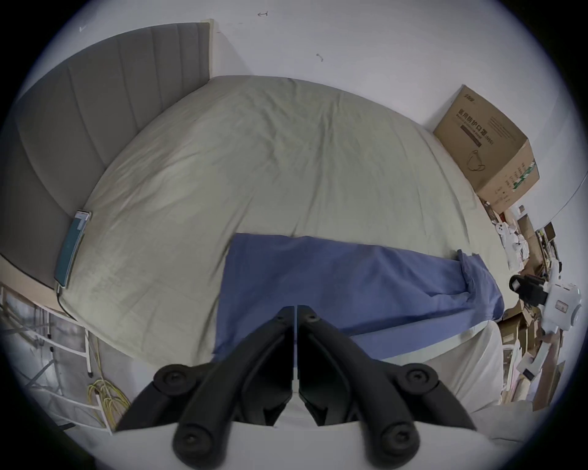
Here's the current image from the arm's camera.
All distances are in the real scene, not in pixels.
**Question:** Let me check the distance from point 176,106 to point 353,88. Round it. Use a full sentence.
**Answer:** The distance of point 176,106 from point 353,88 is about 0.90 meters.

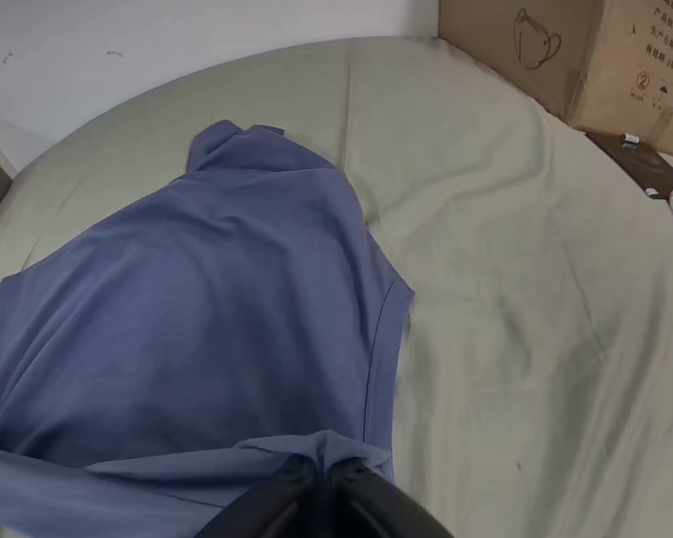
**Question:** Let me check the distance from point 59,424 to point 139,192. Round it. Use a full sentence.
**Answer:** The distance of point 59,424 from point 139,192 is about 0.31 meters.

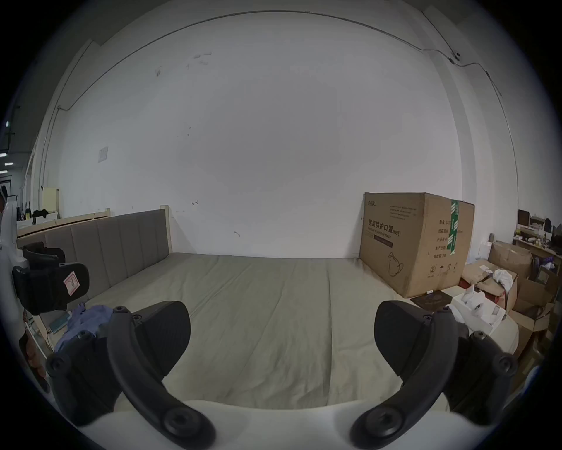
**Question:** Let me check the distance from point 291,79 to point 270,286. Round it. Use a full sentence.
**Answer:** The distance of point 291,79 from point 270,286 is about 1.43 meters.

